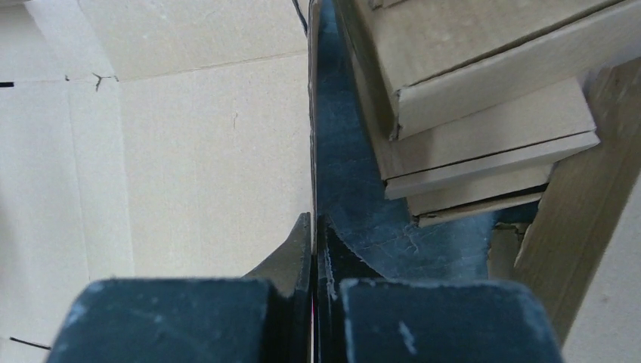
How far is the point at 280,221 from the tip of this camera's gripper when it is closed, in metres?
0.068

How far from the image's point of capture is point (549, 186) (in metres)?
0.174

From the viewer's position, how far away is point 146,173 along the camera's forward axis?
0.820 feet

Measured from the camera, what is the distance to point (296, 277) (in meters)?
0.078

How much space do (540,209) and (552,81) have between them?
0.240 feet

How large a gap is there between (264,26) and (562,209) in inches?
7.51

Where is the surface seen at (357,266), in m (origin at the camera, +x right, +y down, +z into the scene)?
(0.010, 0.022, 0.086)

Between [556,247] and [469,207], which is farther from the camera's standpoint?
[469,207]

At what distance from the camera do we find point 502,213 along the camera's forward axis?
0.236 metres

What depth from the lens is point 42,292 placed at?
0.304 m

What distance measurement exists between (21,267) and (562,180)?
1.440 ft

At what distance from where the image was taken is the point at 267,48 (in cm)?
20.5

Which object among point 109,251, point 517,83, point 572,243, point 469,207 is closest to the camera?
point 517,83

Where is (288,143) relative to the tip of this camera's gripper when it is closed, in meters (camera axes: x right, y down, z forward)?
(-0.018, -0.042, 0.061)

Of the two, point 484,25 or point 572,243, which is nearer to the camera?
point 484,25

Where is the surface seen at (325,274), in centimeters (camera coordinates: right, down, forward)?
(0.2, 2.3, 8.1)

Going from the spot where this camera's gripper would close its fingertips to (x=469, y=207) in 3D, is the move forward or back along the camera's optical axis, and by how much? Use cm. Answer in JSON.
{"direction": "forward", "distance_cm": 4.0}

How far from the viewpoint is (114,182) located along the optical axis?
0.859 feet

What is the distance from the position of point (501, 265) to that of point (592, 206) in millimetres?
76

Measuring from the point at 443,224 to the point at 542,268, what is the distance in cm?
9.3

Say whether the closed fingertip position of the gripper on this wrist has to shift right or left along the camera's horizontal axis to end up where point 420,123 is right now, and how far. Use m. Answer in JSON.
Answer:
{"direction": "right", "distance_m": 0.044}

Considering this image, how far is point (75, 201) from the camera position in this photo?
0.918 ft

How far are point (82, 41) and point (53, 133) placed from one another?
0.090 m

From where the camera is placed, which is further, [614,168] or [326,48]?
[326,48]

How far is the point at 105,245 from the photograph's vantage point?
0.271 meters

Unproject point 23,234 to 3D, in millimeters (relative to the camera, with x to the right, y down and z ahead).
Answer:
(-275, 49, 302)

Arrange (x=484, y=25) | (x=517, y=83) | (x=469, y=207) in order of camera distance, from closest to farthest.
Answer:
(x=484, y=25) < (x=517, y=83) < (x=469, y=207)
